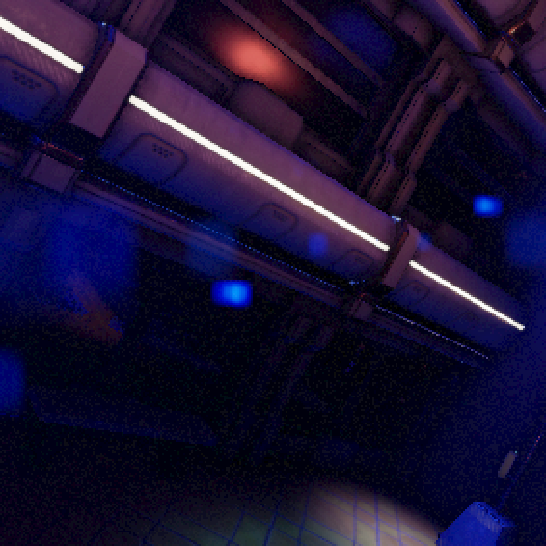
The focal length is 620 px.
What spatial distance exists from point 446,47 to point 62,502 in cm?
822

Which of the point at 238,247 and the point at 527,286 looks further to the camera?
the point at 527,286

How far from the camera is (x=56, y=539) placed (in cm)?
681

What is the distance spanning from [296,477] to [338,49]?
7.20m

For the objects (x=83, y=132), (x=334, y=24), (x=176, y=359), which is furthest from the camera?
(x=176, y=359)

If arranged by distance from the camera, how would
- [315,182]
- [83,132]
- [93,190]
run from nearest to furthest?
1. [83,132]
2. [93,190]
3. [315,182]

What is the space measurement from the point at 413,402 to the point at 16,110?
9.90 meters

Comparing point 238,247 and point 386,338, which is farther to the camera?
point 386,338

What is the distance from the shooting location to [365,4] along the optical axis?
29.2 ft

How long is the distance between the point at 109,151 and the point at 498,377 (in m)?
9.34

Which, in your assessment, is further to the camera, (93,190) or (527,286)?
(527,286)

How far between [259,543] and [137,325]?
337 centimetres

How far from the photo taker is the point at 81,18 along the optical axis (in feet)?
20.7

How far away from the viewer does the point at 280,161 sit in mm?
7913

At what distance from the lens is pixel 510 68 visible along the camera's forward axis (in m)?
9.81

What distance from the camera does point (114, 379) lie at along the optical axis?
929 cm

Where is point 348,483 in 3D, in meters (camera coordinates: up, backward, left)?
(-4.00, -11.93, -1.52)

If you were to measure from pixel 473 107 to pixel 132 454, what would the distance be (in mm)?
8007

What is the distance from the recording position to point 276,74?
874cm

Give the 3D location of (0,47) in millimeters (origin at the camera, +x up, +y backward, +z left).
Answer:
(2017, -5872, 2339)

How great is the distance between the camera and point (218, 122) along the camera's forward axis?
7286 millimetres

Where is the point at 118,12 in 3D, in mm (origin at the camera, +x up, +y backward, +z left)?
(2854, -6980, 1617)

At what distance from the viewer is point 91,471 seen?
8.27 meters
